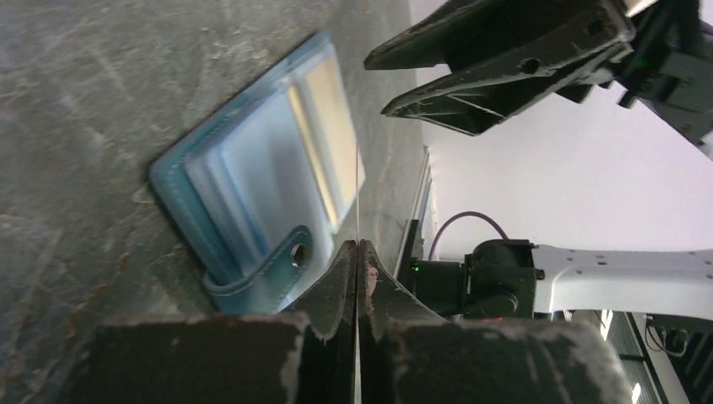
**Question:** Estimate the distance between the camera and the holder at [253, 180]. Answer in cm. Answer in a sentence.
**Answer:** The depth is 13.9 cm.

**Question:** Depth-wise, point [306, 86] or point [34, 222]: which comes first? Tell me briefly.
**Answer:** Going with point [34, 222].

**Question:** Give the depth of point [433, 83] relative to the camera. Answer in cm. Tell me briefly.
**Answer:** Estimated at 20.6 cm.

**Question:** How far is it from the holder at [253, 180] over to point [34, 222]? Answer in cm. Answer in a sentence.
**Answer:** They're about 6.8 cm apart.

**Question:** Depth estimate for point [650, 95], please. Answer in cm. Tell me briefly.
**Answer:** 25.8 cm or so.

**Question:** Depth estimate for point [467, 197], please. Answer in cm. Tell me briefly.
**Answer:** Estimated at 72.3 cm.

